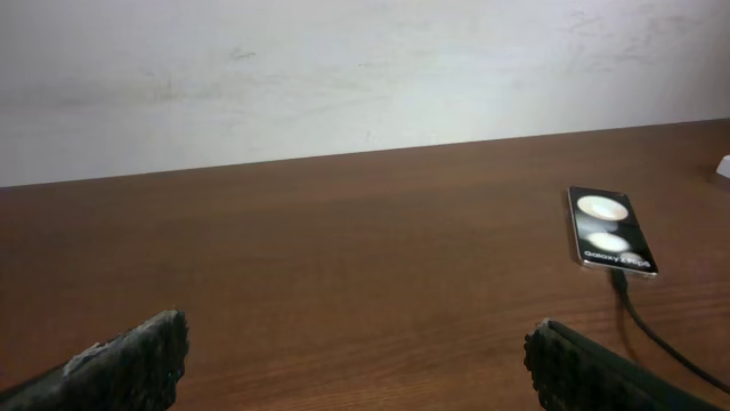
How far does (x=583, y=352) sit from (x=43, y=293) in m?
0.478

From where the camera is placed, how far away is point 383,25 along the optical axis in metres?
0.548

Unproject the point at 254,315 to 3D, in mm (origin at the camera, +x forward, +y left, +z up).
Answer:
(342, 102, -101)

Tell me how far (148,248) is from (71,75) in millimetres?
288

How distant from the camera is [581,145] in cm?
65.4

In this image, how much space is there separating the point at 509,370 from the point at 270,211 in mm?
336

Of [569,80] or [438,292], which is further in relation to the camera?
[569,80]

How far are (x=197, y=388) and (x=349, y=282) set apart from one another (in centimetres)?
16.0

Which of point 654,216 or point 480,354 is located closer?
point 480,354

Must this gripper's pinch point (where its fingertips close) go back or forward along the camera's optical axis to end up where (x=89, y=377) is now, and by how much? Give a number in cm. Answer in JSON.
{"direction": "back", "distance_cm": 3.3}

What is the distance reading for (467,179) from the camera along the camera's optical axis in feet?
1.815

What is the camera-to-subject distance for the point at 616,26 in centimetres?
61.1

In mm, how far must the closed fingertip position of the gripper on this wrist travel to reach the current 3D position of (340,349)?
232

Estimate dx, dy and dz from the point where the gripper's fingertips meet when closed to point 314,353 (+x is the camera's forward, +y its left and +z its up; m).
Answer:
(0.212, 0.042, -0.089)

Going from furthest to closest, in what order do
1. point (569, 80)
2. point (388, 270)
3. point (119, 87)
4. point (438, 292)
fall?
1. point (569, 80)
2. point (119, 87)
3. point (388, 270)
4. point (438, 292)

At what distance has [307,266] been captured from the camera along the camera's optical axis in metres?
0.399

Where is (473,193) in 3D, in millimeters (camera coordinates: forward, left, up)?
(520, -152, 18)

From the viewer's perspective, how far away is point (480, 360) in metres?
0.297

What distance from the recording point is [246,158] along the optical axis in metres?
0.614

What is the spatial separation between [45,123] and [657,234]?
2.725 ft

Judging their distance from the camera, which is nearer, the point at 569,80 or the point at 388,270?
the point at 388,270

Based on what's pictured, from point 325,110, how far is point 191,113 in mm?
205

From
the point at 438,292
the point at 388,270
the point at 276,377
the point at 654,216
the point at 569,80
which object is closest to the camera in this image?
the point at 276,377

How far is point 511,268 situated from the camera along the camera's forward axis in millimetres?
388

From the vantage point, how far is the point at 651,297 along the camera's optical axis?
13.73 inches

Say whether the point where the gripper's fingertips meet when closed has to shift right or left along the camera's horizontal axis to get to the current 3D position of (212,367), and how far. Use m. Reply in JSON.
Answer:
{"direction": "left", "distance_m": 0.123}

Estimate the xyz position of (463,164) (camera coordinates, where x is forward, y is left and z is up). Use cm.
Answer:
(59.8, -15.8, 6.6)
